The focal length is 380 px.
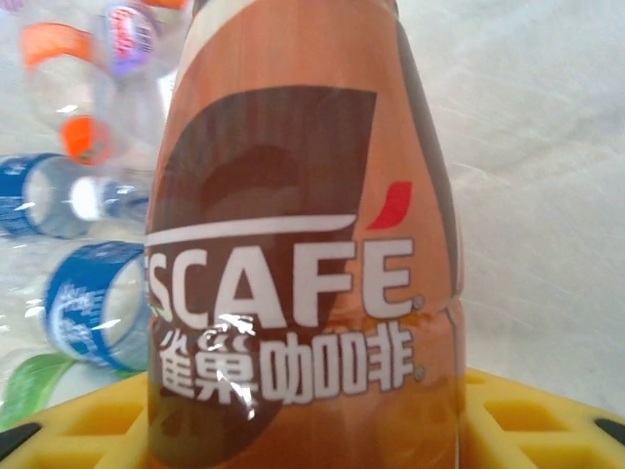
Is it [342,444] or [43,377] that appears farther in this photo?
[43,377]

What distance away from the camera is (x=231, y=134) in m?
0.053

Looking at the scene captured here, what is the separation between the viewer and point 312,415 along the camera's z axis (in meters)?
0.047

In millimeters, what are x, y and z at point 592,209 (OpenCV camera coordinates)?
(111, -10, 149)

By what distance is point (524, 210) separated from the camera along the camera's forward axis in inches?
6.27

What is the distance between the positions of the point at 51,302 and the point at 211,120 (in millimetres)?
173

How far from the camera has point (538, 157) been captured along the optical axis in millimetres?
162

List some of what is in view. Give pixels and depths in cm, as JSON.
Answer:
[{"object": "brown bottle", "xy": [303, 274], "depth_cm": 5.0}]

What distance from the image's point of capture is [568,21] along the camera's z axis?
0.563 ft

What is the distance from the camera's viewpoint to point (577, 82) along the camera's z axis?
0.535 feet

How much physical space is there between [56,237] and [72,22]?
26.6 cm

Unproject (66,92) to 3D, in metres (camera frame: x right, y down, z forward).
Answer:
(-0.170, -0.101, 0.269)

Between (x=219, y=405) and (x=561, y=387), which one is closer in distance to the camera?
(x=219, y=405)

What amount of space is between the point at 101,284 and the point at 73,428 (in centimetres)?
12.3

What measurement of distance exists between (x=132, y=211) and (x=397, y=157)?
198 millimetres

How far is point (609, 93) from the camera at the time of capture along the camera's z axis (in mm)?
157

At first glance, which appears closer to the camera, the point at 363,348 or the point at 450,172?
the point at 363,348

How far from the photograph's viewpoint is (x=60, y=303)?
0.178m
